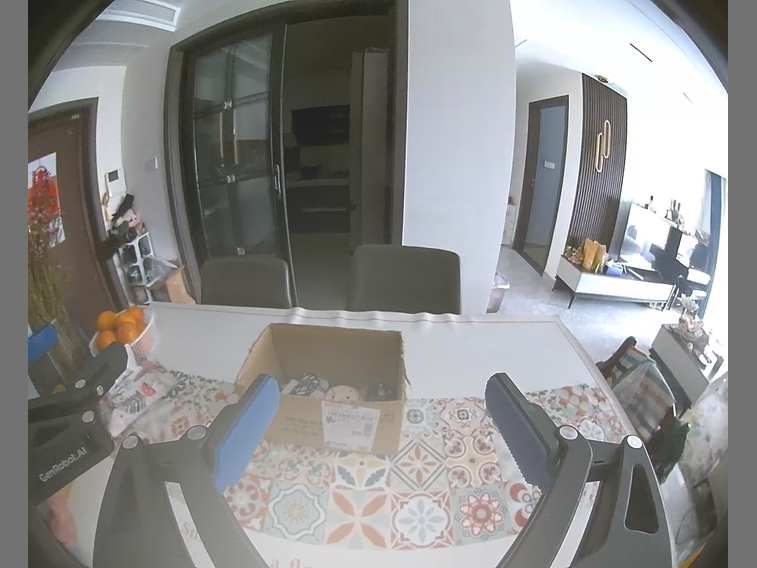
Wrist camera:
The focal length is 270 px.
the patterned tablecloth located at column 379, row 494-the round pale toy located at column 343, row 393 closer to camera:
The patterned tablecloth
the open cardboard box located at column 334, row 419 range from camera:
34 centimetres
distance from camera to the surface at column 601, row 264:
195 centimetres
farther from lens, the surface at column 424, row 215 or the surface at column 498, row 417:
The surface at column 424, row 215
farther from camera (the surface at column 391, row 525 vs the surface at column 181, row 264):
The surface at column 181, row 264
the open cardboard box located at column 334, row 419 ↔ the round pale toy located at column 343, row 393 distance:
12 centimetres
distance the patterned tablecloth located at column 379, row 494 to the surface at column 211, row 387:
42 centimetres
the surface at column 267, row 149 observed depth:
134 centimetres
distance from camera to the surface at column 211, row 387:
49 centimetres
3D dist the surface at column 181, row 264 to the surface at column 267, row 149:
106 centimetres
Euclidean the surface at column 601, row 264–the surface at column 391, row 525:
277 centimetres
